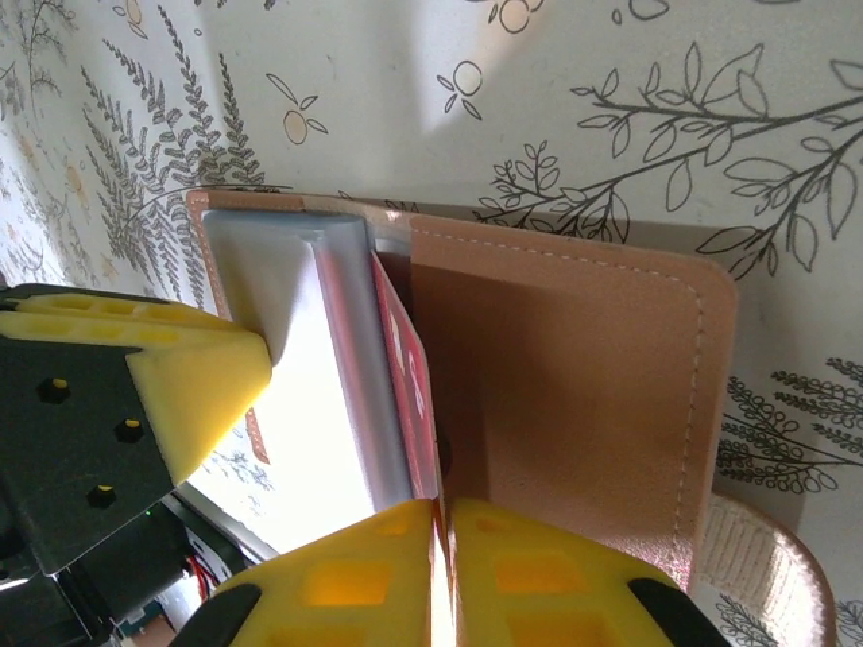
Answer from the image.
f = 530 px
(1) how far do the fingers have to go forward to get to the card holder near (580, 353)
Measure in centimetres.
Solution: 1.3 centimetres
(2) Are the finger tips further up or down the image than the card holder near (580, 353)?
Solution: down
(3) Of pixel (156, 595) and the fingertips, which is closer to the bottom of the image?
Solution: pixel (156, 595)
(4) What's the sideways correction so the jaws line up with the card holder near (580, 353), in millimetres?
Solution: right 25 millimetres
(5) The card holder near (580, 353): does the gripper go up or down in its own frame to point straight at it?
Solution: up
